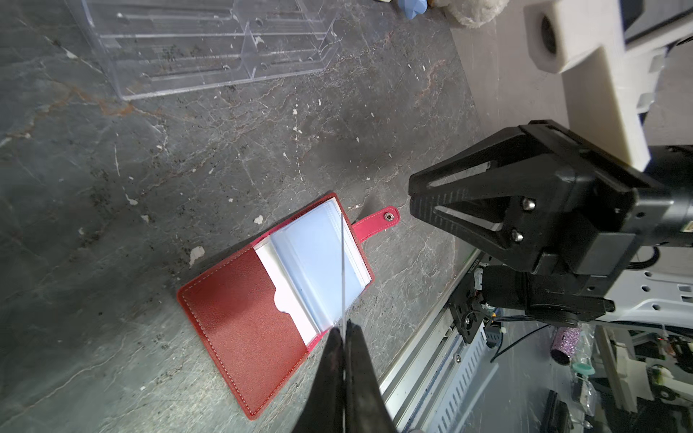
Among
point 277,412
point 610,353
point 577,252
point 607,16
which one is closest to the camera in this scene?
point 607,16

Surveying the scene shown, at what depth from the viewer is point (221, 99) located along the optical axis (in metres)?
0.208

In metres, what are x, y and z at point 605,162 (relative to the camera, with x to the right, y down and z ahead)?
(0.135, -0.021, 0.126)

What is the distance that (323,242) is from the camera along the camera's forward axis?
236 millimetres

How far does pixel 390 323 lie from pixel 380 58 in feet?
1.131

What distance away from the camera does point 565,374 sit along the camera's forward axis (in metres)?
0.605

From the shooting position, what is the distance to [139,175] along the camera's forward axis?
0.165m

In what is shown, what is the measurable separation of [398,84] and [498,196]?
297 millimetres

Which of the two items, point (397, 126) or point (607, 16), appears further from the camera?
point (397, 126)

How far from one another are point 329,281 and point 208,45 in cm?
22.4

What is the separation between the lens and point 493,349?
0.416m

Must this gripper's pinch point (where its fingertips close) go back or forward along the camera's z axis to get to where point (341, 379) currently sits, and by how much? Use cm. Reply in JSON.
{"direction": "back", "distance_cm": 2.4}

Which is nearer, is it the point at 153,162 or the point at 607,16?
the point at 607,16

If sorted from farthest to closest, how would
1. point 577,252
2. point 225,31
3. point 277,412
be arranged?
point 225,31 → point 277,412 → point 577,252

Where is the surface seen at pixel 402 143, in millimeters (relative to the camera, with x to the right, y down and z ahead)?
(85, -87, 363)

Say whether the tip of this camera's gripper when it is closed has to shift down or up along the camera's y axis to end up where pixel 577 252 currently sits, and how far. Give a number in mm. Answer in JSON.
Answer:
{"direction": "up", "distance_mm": 27}

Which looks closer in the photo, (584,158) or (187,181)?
(584,158)

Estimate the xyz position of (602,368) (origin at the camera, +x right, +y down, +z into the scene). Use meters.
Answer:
(0.905, 0.543, 0.856)

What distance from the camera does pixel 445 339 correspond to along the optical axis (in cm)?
34.9

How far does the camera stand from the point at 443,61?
1.630ft

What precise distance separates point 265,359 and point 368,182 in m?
0.201

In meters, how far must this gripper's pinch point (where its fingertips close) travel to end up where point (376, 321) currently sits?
0.194

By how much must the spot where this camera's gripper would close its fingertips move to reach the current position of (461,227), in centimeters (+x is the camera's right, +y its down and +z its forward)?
(7.6, -3.7, 6.5)

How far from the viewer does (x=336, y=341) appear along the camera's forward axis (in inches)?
3.38

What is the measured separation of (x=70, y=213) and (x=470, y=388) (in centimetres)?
47.6

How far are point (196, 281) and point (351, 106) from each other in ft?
0.800

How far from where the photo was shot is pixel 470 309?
1.220 feet
